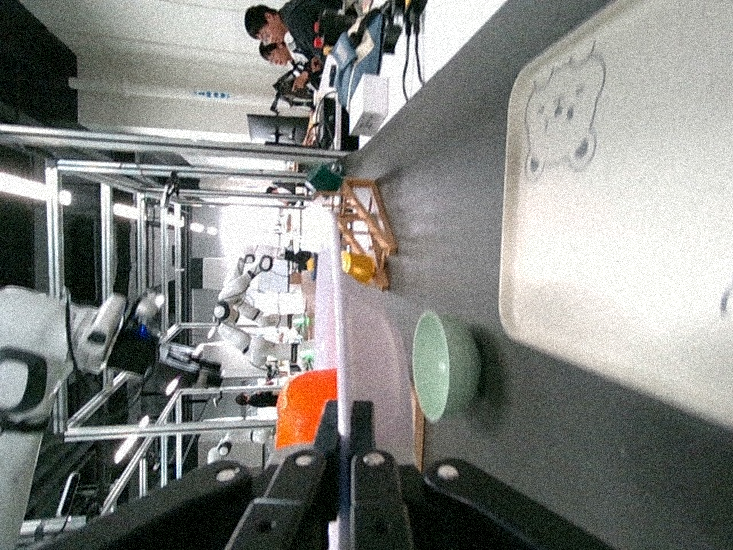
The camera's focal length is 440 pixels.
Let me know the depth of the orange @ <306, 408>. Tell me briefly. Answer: Estimated at 20.3 cm.
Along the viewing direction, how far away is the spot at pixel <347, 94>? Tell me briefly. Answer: The camera is 126.7 cm from the spot at pixel <347, 94>.
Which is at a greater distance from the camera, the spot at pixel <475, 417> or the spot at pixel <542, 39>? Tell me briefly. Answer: That would be the spot at pixel <475, 417>.
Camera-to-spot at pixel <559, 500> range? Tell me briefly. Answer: Around 38.5 cm.
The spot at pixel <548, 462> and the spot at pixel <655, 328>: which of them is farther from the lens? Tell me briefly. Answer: The spot at pixel <548, 462> is the farther one.
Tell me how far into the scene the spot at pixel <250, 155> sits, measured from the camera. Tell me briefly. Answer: 137.4 cm.
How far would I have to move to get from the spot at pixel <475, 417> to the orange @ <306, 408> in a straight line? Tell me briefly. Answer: Best guess: 40.0 cm.
